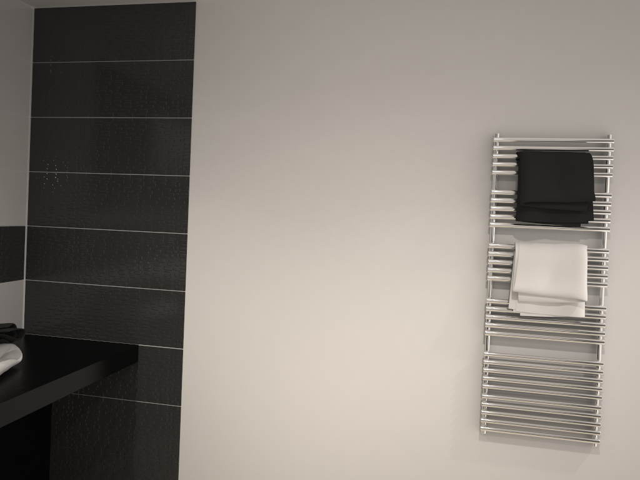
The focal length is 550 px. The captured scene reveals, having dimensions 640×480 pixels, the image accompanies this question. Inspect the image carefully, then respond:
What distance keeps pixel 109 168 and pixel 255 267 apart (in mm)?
903

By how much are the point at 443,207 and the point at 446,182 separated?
110 mm

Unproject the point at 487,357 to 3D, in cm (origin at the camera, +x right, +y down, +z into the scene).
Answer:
(72, 58, 238)

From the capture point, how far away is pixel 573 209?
7.30 feet

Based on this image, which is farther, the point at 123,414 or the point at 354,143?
the point at 123,414

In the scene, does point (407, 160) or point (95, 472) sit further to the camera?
point (95, 472)

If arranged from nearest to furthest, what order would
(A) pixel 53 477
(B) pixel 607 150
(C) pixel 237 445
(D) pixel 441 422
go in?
(B) pixel 607 150
(D) pixel 441 422
(C) pixel 237 445
(A) pixel 53 477

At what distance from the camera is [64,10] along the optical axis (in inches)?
111

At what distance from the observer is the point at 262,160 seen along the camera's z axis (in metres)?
2.60

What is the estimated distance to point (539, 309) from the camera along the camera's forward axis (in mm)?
2291

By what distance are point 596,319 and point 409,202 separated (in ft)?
2.96

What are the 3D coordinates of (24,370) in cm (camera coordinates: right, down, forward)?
(-119, 60, 224)

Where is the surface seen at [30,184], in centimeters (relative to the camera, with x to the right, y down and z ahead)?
(-149, -19, 286)

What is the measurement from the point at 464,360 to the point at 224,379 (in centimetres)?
112

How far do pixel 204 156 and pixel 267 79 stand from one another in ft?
1.56

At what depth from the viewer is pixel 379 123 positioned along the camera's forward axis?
98.0 inches

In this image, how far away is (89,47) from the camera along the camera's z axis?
9.13ft

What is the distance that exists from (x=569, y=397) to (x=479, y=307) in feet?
1.70

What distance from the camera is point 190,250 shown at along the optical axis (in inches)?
106

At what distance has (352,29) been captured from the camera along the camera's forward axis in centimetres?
251

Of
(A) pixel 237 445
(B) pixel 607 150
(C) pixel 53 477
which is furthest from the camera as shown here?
(C) pixel 53 477

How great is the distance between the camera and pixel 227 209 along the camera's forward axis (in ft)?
8.66

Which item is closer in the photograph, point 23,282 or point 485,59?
point 485,59
